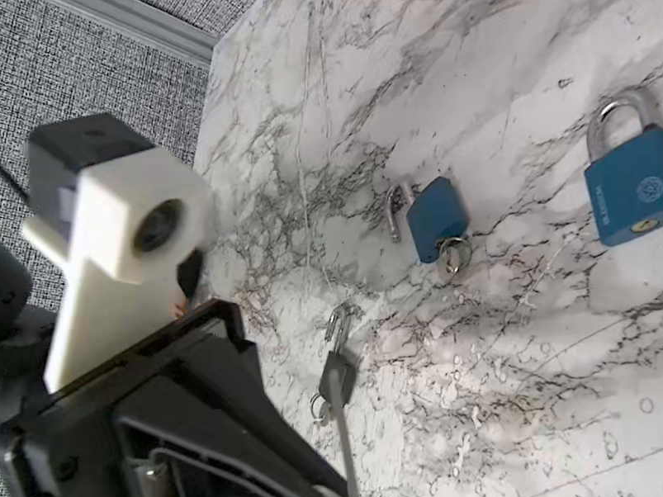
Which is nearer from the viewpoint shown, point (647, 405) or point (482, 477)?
point (647, 405)

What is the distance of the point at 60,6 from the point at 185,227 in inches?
32.10

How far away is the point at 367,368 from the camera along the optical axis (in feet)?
1.230

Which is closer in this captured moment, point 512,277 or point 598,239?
point 598,239

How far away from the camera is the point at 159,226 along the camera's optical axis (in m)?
0.183

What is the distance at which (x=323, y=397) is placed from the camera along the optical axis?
410 millimetres

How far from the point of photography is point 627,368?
217 millimetres

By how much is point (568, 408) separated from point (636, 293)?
56 millimetres

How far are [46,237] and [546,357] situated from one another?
209 millimetres

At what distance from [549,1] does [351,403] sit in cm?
26.4

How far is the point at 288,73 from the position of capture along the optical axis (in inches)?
23.79

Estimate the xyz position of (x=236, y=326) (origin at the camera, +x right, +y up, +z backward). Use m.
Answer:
(-0.041, -0.033, -0.251)

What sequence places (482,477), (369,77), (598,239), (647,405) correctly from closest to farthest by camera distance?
1. (647,405)
2. (598,239)
3. (482,477)
4. (369,77)

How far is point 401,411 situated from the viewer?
33.4 centimetres

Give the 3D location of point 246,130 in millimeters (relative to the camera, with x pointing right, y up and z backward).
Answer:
(-98, 131, -683)

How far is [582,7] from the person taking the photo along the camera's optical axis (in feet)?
0.905

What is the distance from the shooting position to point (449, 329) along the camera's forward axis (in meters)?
0.313

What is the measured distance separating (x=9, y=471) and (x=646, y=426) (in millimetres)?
224

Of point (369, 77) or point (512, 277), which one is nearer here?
point (512, 277)

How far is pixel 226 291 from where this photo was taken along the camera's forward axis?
63.0cm

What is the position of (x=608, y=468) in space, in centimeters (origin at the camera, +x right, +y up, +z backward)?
(11.4, -8.5, -21.5)

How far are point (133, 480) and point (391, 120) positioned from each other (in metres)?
0.292

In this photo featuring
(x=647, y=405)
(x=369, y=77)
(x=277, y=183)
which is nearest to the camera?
(x=647, y=405)
